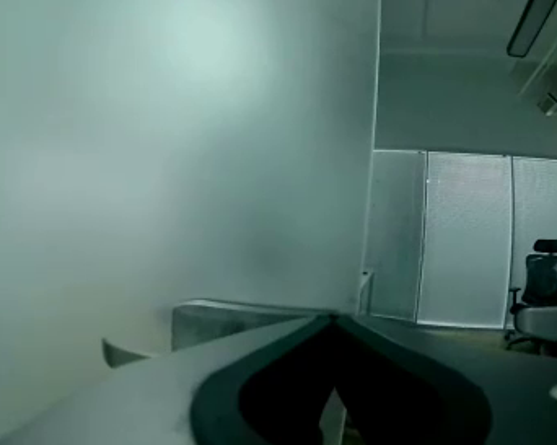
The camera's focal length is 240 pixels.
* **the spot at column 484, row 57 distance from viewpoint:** 2.12 m.
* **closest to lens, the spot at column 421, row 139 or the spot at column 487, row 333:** The spot at column 487, row 333.
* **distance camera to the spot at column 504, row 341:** 1.81 m.
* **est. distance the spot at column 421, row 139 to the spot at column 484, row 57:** 1.57 m.
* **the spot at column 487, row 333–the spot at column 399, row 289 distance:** 1.18 m.
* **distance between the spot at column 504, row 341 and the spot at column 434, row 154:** 2.39 m.
